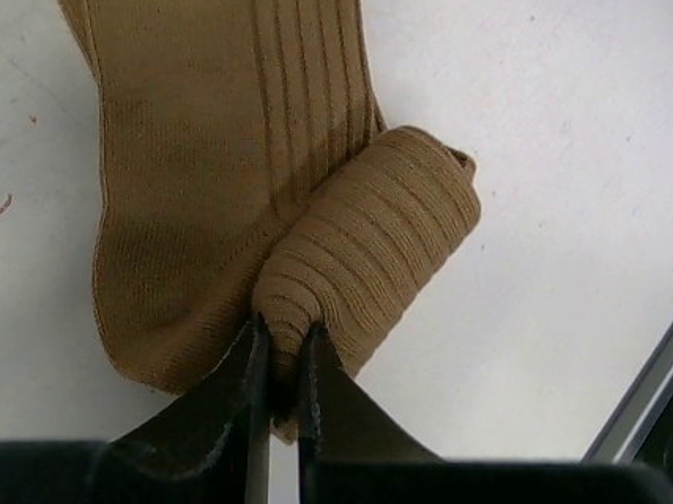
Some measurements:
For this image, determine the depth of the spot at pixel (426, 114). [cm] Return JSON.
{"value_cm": 20.1}
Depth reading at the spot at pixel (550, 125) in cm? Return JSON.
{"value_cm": 23.6}
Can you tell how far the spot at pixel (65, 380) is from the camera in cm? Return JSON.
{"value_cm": 14.3}
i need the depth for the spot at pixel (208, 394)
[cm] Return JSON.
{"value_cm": 9.6}
